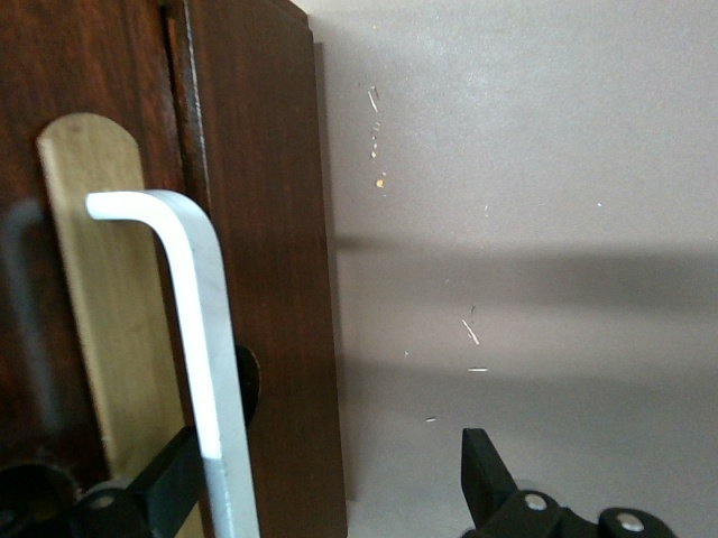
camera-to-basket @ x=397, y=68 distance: Can't see any basket
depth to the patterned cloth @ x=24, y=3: Not in the image
